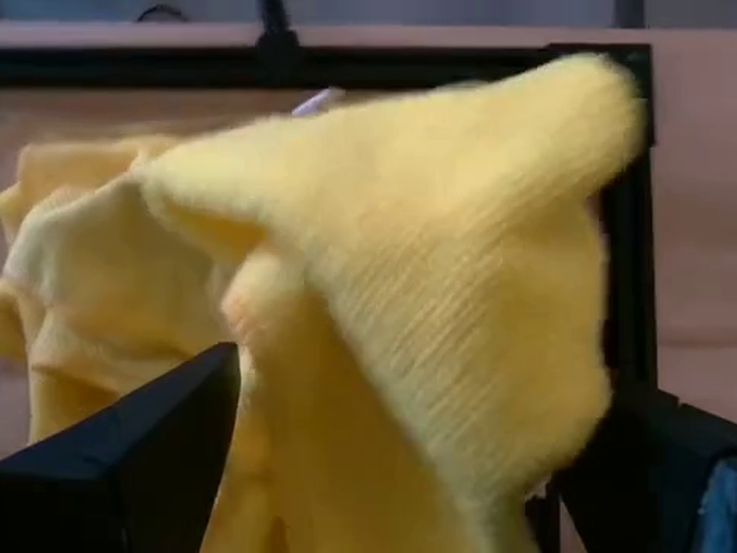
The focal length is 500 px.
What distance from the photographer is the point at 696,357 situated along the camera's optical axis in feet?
1.026

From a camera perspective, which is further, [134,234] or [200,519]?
[134,234]

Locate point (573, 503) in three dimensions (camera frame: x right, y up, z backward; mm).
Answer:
(36, -40, -89)

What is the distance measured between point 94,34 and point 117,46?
1.9cm

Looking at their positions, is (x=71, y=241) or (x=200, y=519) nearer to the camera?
(x=200, y=519)

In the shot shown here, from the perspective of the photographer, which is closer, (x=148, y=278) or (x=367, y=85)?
(x=148, y=278)

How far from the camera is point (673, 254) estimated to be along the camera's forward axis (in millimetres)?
317

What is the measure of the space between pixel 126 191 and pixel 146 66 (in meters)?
0.174

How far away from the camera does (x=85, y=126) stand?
30.7cm

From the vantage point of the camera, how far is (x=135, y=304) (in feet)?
0.619

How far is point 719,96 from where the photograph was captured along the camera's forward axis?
32.6cm

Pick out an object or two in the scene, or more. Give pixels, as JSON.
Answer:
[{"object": "raised yellow towel", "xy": [453, 263]}]

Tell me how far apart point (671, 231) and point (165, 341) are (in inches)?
11.81

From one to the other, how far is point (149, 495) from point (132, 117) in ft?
0.994

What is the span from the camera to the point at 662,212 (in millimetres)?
318

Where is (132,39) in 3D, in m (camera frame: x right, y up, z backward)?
(-0.149, 0.149, -0.302)

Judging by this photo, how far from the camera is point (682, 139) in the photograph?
0.322 metres

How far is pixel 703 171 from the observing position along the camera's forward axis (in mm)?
321
